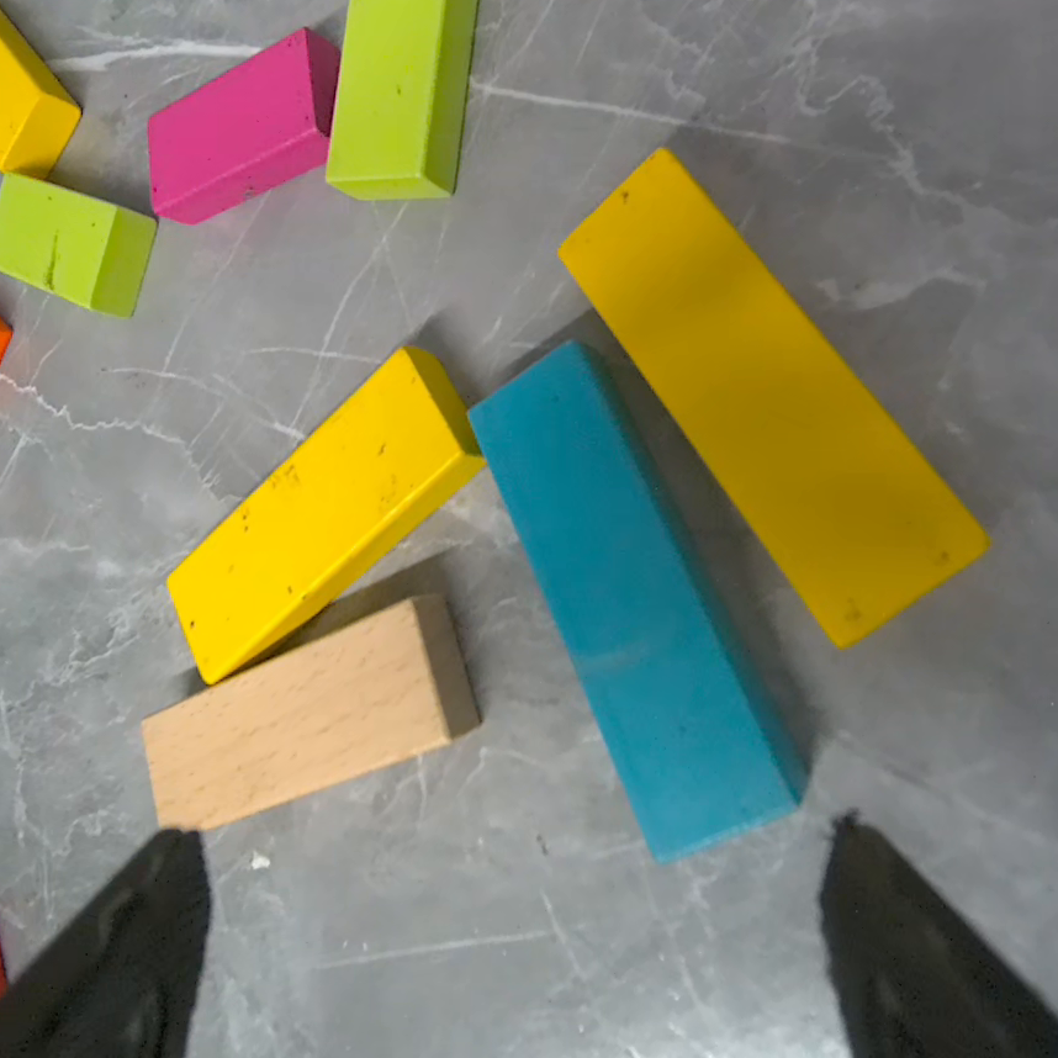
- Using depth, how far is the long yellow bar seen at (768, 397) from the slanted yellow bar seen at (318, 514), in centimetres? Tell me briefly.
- About 10.4 cm apart.
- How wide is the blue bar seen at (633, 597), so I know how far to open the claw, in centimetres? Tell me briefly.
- Something like 2.9 cm.
